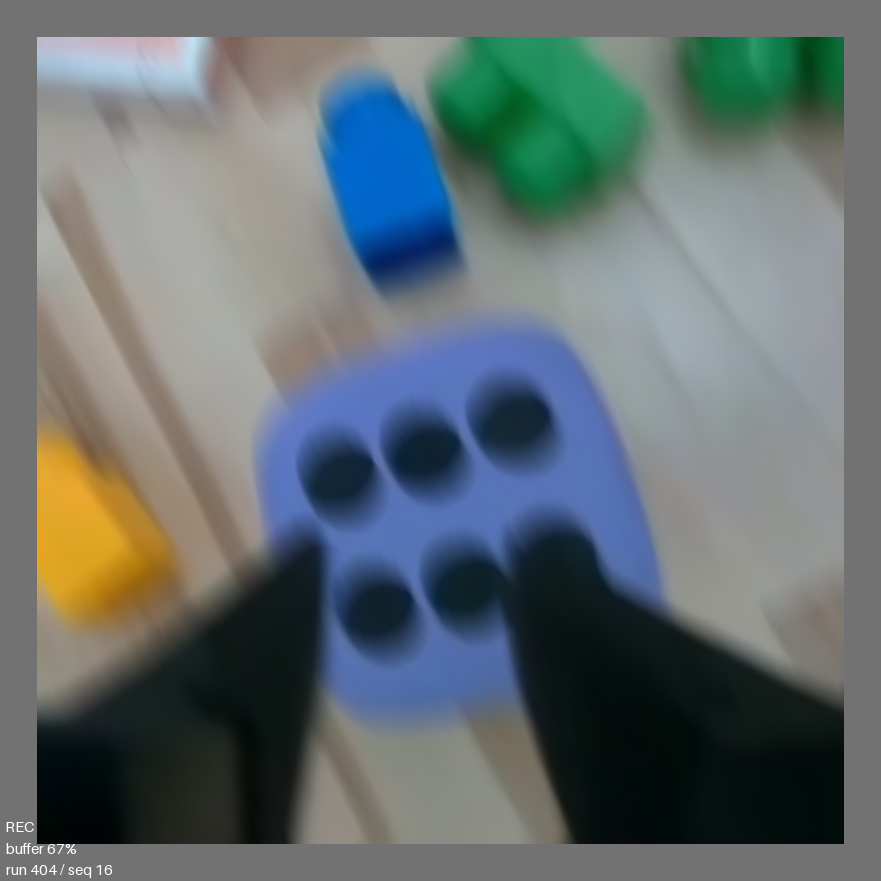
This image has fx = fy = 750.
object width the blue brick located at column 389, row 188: 32 millimetres
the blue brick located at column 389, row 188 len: 61 millimetres
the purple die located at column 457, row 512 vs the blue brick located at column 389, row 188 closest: The purple die
